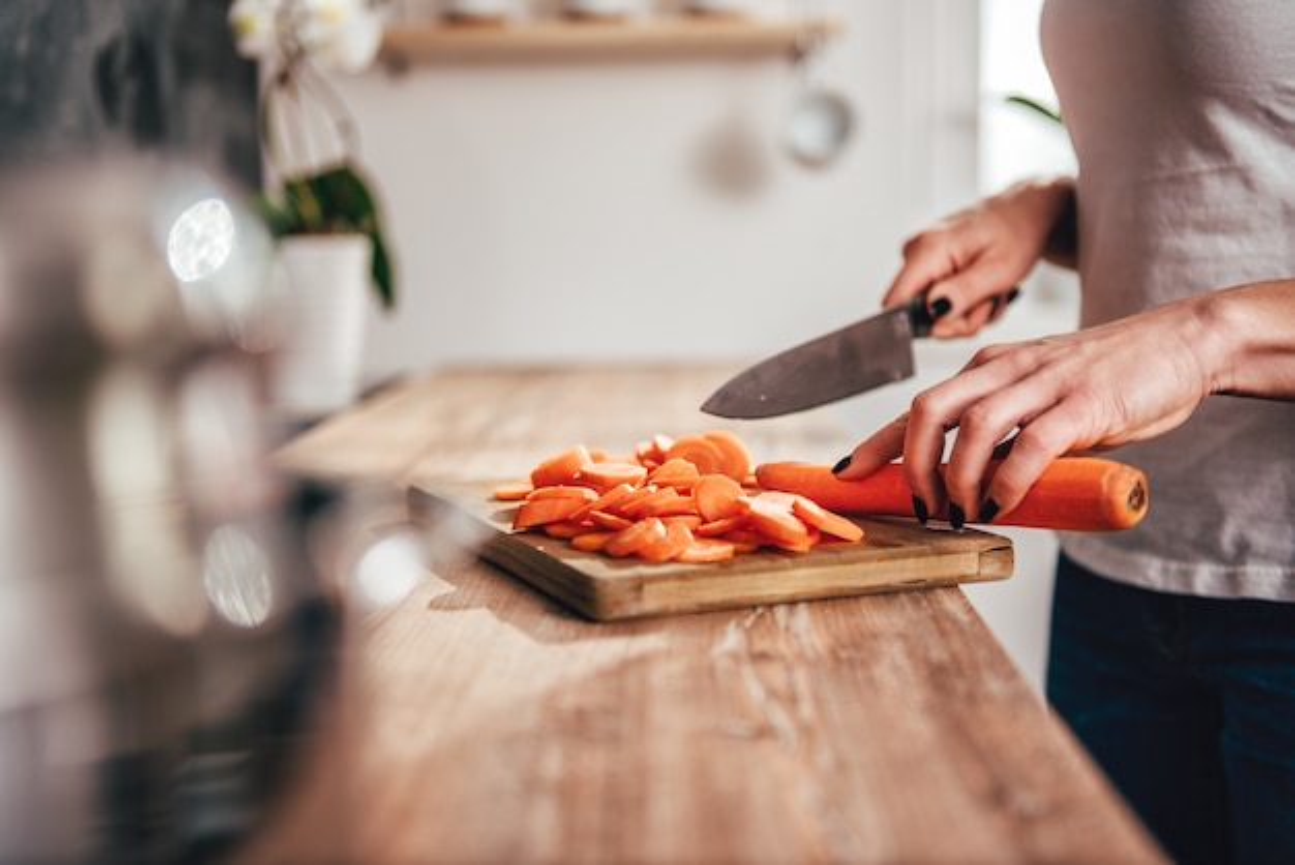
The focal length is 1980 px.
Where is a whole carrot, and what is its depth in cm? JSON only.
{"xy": [1041, 508], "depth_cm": 88.8}
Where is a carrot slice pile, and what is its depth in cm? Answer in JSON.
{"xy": [669, 501], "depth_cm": 91.3}
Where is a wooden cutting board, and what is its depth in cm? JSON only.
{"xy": [710, 582], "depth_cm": 86.2}
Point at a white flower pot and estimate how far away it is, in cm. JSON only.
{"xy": [321, 323], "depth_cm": 170.7}
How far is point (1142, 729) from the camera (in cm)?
107.7
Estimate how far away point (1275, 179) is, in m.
1.00
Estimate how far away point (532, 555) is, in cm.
91.2
